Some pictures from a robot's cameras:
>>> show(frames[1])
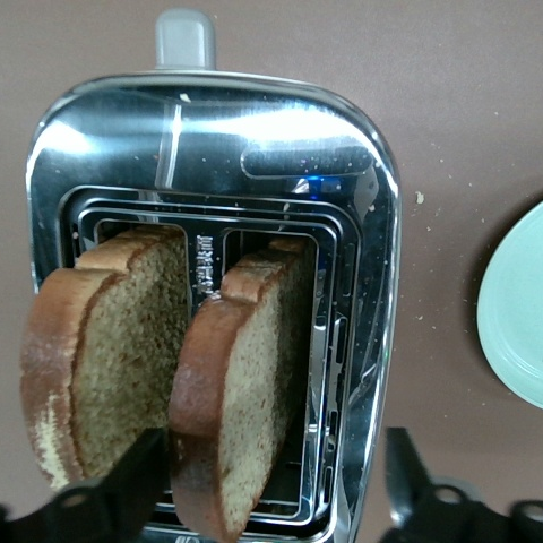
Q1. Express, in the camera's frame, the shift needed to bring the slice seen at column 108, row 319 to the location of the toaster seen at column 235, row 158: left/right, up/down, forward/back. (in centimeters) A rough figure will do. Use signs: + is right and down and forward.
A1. (4, -6, 0)

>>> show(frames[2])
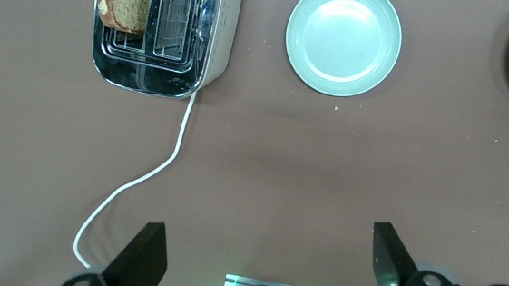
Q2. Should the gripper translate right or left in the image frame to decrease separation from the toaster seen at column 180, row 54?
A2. left

